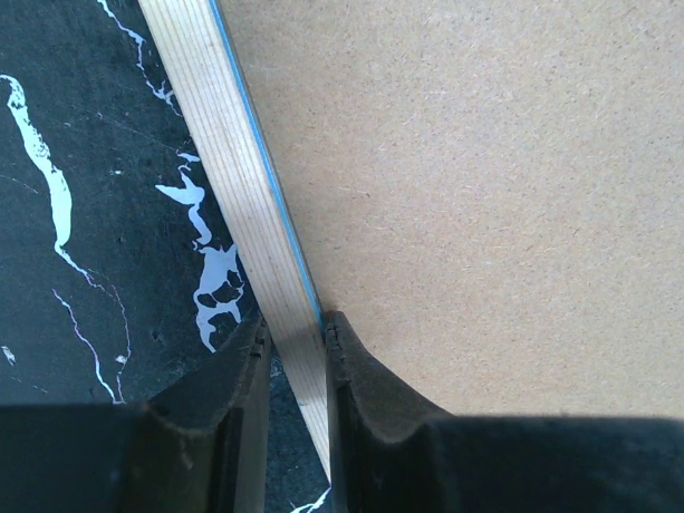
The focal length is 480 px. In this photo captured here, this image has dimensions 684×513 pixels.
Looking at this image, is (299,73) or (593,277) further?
(593,277)

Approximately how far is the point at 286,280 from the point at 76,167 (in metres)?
0.067

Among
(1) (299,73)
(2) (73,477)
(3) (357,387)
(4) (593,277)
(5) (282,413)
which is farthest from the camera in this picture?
(5) (282,413)

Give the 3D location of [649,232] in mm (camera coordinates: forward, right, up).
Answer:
(150, 91, 7)

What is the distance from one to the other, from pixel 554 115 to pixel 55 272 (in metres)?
0.151

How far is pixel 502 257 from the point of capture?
0.147 metres

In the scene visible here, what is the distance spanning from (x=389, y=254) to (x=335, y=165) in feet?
0.103

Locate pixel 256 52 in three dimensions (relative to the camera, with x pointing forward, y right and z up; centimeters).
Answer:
(11.5, -2.1, 4.9)

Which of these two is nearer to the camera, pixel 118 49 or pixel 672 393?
pixel 118 49

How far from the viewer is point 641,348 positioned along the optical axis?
0.552ft

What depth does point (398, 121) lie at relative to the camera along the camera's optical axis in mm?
126

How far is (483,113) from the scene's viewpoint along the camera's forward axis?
12.8 cm

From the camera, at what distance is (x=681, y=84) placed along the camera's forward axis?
0.433 ft

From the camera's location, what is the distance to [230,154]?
0.379 ft

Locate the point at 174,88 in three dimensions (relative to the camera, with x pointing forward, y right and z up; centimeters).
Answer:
(10.8, -3.8, 3.8)

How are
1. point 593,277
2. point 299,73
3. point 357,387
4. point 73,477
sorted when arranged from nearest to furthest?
point 73,477 → point 357,387 → point 299,73 → point 593,277

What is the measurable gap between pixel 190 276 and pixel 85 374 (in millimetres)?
54

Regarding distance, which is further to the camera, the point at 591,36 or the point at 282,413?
the point at 282,413

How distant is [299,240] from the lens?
137 millimetres

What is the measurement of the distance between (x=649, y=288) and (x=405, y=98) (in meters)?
0.101

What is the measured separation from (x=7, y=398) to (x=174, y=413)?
13.2 centimetres

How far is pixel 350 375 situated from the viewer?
0.302ft

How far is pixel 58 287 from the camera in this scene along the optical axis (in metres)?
0.145
